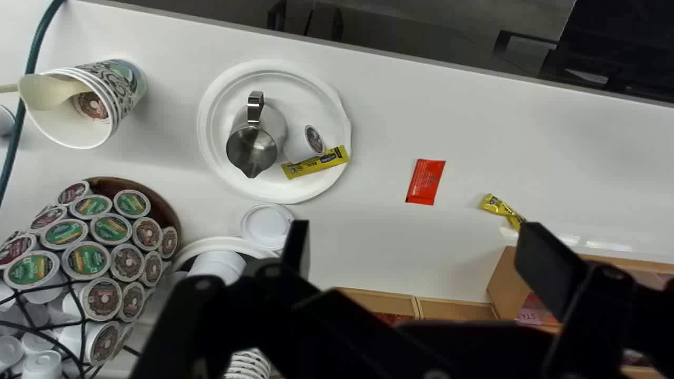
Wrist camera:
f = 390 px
Between the cup @ (305,146) and the plastic spoon @ (45,91), the one more in the foreground is the plastic spoon.
The true width of the cup @ (305,146) is 58 millimeters.
